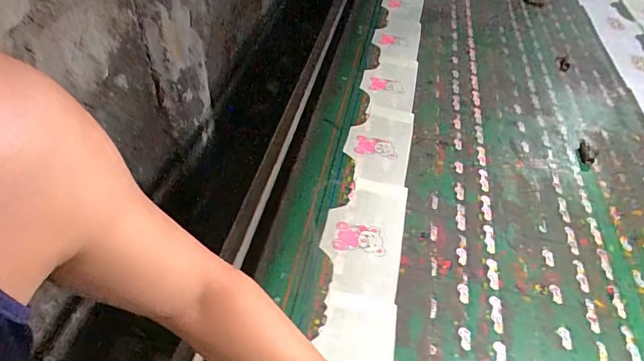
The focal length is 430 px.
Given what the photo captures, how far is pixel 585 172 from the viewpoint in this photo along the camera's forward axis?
0.909m

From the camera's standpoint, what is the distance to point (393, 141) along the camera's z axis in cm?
93.1

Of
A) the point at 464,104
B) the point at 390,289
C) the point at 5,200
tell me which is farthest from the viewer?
the point at 464,104

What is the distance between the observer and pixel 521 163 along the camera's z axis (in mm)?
914

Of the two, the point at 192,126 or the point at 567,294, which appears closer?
the point at 567,294

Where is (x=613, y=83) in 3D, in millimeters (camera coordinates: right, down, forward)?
(793, -264, 1182)

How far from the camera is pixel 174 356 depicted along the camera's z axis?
0.550m

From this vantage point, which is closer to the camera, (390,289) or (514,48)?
(390,289)

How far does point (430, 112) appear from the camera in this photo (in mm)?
1021

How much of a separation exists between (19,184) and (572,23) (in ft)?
5.792

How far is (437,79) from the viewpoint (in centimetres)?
111.5

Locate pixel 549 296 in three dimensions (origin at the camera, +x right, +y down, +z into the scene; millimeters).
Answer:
(364, 186, 696)

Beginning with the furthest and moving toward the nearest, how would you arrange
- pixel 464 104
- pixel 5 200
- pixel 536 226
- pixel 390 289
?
pixel 464 104 > pixel 536 226 > pixel 390 289 > pixel 5 200

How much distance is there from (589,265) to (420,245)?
0.954 feet

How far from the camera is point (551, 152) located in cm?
95.2

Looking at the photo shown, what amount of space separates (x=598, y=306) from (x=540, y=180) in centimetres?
28.3

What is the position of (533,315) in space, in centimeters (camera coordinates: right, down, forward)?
(32.8, 20.9, 67.2)

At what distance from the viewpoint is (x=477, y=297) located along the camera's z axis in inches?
27.07

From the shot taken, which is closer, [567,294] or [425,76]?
[567,294]

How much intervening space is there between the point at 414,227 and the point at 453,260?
0.087m

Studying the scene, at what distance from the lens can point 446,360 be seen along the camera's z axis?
0.610 meters

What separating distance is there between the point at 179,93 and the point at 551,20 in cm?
129.5

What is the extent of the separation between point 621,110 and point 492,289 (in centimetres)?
70.4
